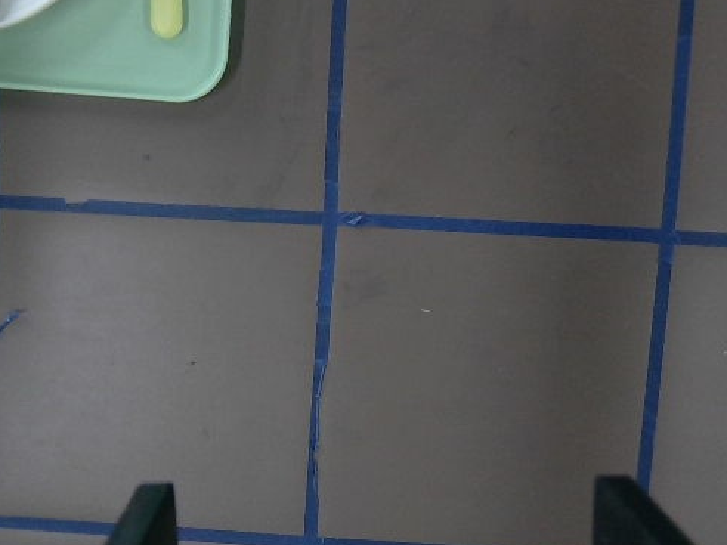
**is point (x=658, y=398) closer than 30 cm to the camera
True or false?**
False.

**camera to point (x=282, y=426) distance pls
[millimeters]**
505

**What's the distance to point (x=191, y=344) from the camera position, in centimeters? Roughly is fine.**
49

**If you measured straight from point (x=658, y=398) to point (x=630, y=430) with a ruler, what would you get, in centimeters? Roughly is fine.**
3

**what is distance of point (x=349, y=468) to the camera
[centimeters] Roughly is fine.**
51

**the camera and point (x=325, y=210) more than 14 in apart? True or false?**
True.

